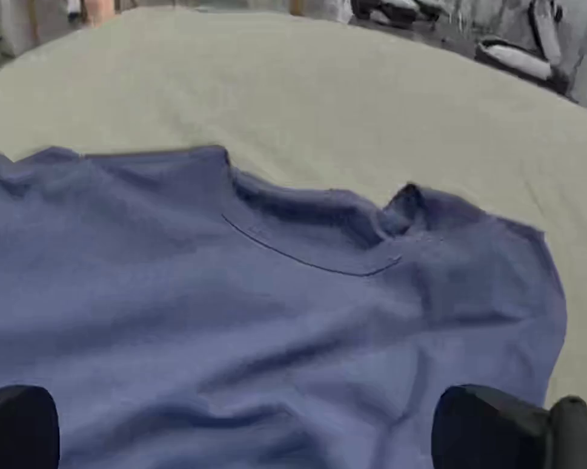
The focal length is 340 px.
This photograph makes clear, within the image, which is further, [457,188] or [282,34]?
[282,34]

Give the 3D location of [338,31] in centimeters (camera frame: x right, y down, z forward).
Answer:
(11.8, -46.8, 70.6)

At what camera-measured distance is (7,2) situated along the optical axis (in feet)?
3.99

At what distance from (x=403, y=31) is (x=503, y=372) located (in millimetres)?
3702

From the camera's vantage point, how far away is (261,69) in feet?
1.47

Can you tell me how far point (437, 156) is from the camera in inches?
13.19

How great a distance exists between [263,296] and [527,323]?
179 millimetres

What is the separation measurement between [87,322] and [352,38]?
28.96 inches

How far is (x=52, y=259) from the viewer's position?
0.18 meters

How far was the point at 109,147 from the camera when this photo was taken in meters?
0.28

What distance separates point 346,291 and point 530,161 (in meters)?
0.35

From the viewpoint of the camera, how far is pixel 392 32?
292.1 cm

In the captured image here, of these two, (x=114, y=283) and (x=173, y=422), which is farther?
(x=114, y=283)

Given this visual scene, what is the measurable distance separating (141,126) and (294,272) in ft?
0.73

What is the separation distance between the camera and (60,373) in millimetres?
140

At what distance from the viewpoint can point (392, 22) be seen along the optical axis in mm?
2981

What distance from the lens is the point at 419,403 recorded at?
15.8 cm

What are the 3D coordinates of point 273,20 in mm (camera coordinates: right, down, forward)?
(-34, -514, 722)

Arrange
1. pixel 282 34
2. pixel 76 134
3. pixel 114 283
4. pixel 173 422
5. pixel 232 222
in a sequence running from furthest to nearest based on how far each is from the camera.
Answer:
pixel 282 34, pixel 76 134, pixel 232 222, pixel 114 283, pixel 173 422

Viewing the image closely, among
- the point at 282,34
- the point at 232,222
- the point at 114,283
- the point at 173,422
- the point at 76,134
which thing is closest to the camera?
the point at 173,422

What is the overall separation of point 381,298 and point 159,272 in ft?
0.43

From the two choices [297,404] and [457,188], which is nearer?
[297,404]

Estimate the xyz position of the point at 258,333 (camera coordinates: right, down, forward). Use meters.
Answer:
(-0.017, 0.052, 0.174)
